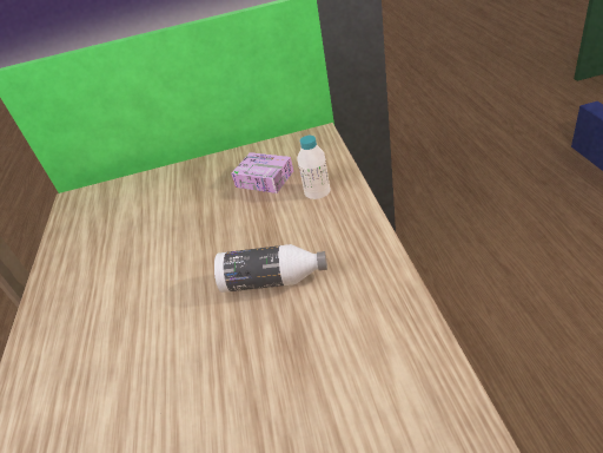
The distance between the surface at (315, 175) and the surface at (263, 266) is 24.6 cm.
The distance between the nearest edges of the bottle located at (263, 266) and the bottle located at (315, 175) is 18.0 cm.
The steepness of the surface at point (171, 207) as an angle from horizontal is 0°.
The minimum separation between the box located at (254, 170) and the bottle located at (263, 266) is 21.2 cm.
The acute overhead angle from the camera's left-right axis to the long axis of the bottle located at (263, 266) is 1°.
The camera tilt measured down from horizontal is 39°.
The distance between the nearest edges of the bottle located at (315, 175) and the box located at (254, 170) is 5.3 cm.
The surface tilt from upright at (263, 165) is 90°.
